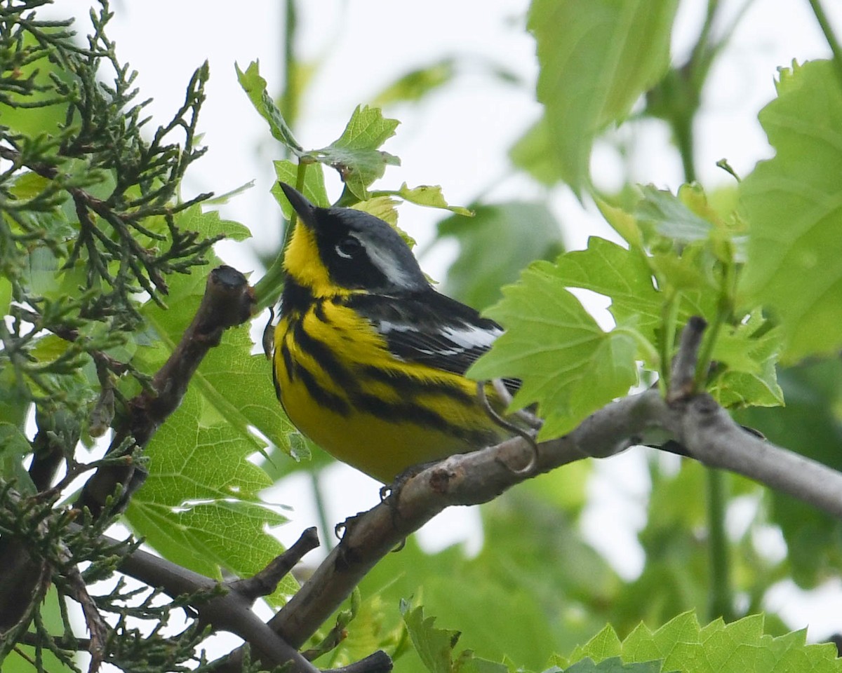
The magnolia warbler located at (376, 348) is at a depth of 33.7 centimetres.
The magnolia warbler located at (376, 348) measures 4.0 centimetres across.
